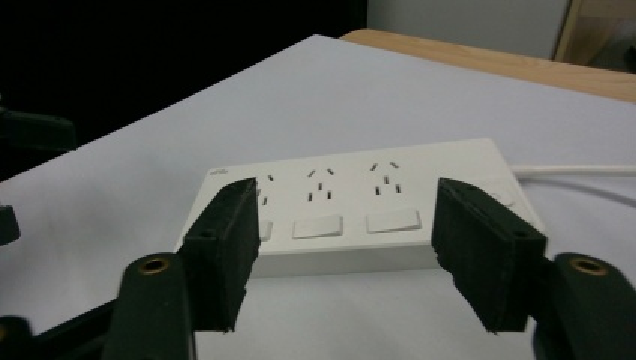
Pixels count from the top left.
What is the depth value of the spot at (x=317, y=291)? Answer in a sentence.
The distance between the camera and the spot at (x=317, y=291) comes out to 7.5 in.
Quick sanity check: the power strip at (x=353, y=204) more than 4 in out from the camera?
yes
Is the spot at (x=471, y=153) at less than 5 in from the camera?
no
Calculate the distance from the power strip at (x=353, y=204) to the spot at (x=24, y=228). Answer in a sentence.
Taking depth into account, the power strip at (x=353, y=204) and the spot at (x=24, y=228) are 11.6 in apart.
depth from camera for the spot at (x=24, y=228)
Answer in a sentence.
Measured from the camera, the spot at (x=24, y=228) is 11.3 in away.
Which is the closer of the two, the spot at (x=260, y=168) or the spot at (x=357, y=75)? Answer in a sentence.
Of the two, the spot at (x=260, y=168) and the spot at (x=357, y=75), the one nearest the camera is the spot at (x=260, y=168).
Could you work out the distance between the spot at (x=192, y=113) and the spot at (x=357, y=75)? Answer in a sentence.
The Euclidean distance from the spot at (x=192, y=113) to the spot at (x=357, y=75) measures 8.1 in.
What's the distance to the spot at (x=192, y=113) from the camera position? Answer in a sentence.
The camera sees the spot at (x=192, y=113) at a depth of 15.6 in.
